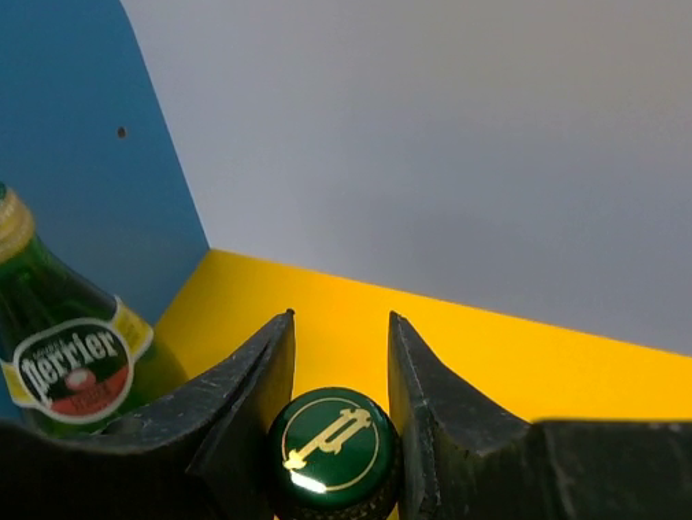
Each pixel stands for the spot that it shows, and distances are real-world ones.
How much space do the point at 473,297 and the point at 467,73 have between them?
0.769 ft

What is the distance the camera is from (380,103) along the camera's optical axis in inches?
16.59

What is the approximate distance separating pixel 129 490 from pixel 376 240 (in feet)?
1.60

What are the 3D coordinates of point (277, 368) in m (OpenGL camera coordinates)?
(-0.014, -0.022, -0.112)

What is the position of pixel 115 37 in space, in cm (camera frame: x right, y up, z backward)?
(-11.9, 11.5, -28.0)

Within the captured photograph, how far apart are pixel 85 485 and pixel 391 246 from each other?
494 mm

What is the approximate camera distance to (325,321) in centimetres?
35.5

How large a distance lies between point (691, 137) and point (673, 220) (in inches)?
2.73

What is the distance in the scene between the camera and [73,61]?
257 millimetres

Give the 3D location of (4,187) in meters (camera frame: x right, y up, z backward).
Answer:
(-0.107, 0.023, -0.169)

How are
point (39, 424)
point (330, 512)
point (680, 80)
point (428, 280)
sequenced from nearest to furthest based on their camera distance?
point (330, 512) < point (39, 424) < point (680, 80) < point (428, 280)

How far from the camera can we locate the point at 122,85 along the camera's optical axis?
0.960 feet

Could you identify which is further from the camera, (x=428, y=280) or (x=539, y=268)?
(x=428, y=280)

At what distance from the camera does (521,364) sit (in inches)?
12.67

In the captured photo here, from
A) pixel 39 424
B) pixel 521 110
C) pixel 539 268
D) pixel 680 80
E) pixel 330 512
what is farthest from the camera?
pixel 539 268

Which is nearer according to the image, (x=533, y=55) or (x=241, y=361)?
(x=241, y=361)

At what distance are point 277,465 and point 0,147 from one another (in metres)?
0.20

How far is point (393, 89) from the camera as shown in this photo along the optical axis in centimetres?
40.7

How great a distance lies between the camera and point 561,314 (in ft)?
1.65

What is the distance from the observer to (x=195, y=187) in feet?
1.94

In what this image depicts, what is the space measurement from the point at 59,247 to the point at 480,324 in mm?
245

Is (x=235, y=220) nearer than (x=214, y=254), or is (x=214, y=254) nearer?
(x=214, y=254)

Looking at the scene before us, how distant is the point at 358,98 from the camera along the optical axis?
0.42m
